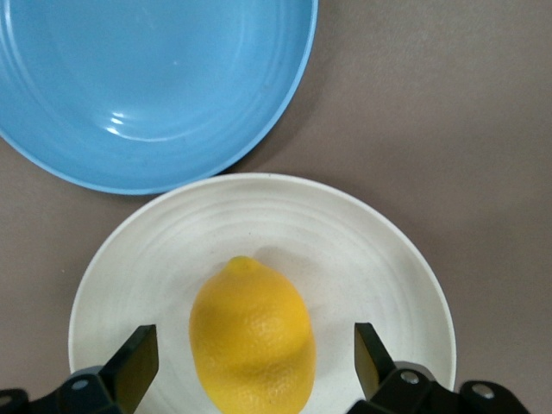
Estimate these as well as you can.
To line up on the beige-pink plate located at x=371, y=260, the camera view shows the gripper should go up.
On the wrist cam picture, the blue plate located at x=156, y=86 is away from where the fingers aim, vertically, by 13 cm up.
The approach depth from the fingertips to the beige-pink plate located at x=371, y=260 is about 3 cm.
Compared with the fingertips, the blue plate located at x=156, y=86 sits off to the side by 6 cm to the left.
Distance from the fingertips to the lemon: 1 cm.
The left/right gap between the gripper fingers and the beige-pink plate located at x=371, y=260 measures 6 cm to the right.
